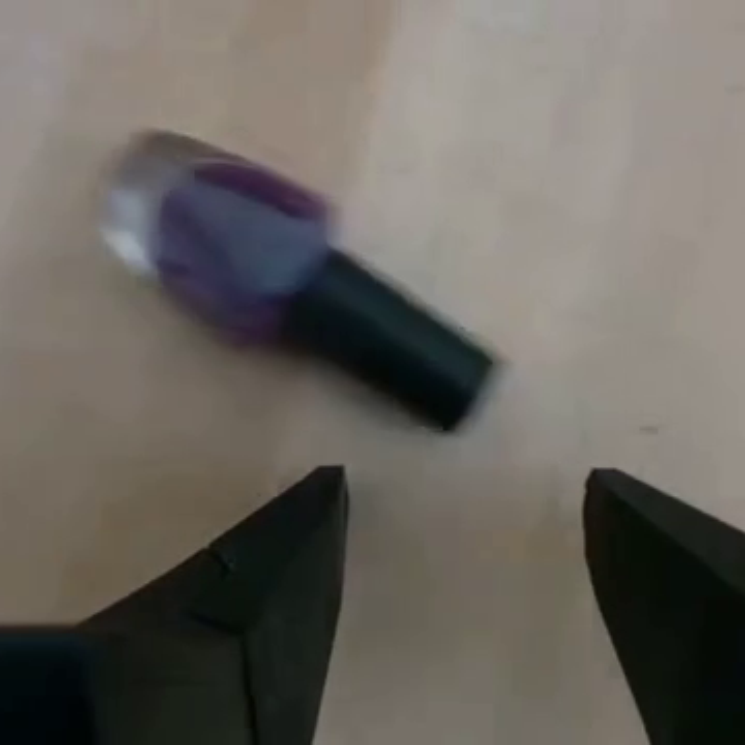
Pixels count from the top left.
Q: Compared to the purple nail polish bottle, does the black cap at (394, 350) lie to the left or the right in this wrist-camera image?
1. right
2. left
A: 1.
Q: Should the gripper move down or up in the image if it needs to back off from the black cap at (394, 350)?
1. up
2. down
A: 2.
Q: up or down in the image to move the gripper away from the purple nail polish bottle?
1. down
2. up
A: 1.
